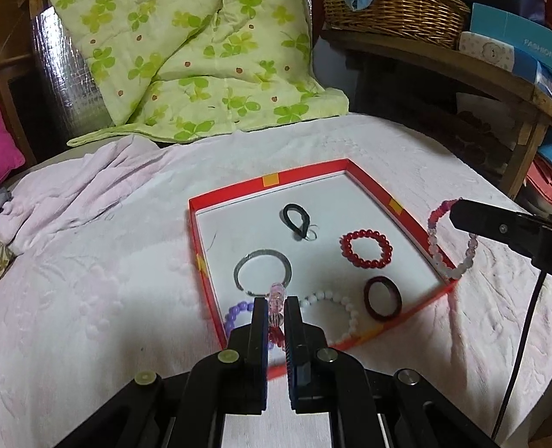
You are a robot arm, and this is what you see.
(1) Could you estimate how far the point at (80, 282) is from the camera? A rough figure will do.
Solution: I'd estimate 30 centimeters.
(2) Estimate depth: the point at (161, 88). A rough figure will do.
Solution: 69 centimeters.
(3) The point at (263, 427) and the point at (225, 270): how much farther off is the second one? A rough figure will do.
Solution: The point at (225, 270) sits 12 centimeters further back.
